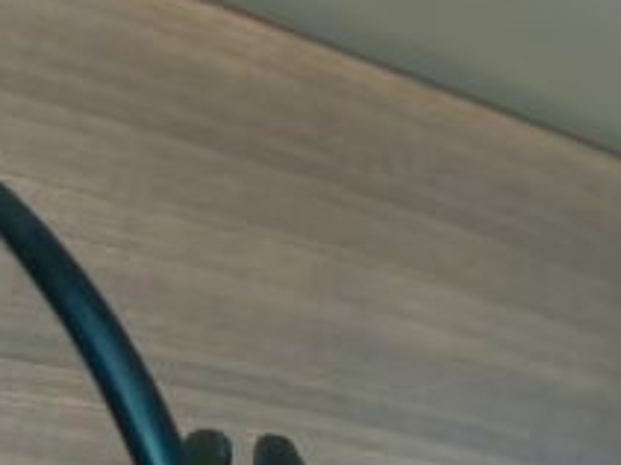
From the camera, how far is the point at x=295, y=83?
0.589 m
How far away from the viewer does the point at x=519, y=269 sit?
0.625 m
What's the camera depth reading for the point at x=80, y=148?
0.507 m
Which has more distance from the camera: the point at x=604, y=251 or the point at x=154, y=222?
the point at x=604, y=251
Compute the depth of the point at x=263, y=319 in camera coordinates.
0.527 m
depth from camera for the point at x=239, y=125
0.561 m
